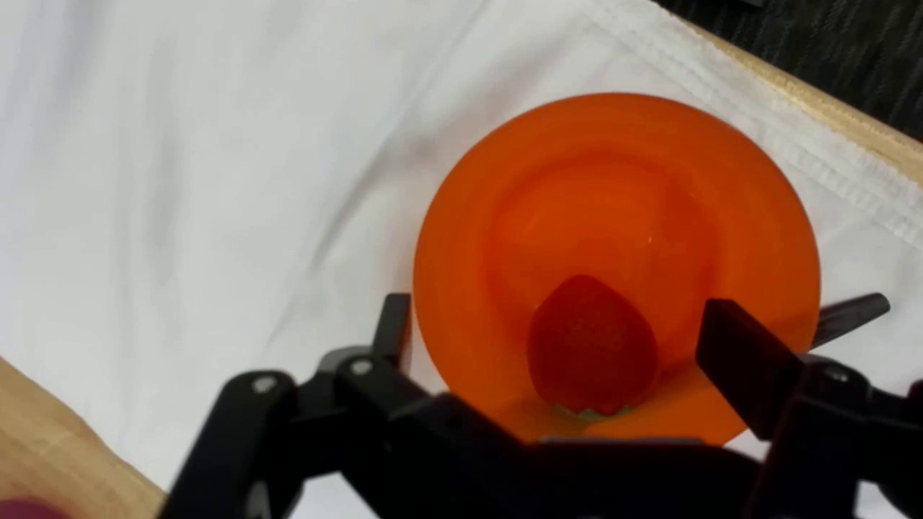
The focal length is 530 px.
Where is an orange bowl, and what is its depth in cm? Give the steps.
Pixel: (605, 122)
Opposite edges: (414, 263), (818, 272)
Size in pixels = sqrt((818 - 414)^2 + (272 - 263)^2) = 404 px
True size ≈ 12.3 cm
Depth = focal length * true size / size in pixels = 530 * 12.3 / 404 = 16.1 cm
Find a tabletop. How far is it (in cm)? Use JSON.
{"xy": [43, 426], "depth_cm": 29.6}
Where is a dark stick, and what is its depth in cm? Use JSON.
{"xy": [854, 317], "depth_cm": 19.0}
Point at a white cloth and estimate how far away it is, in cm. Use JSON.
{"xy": [216, 179], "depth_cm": 23.5}
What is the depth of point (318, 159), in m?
0.22
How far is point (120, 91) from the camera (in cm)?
23.6
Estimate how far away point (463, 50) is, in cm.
20.1
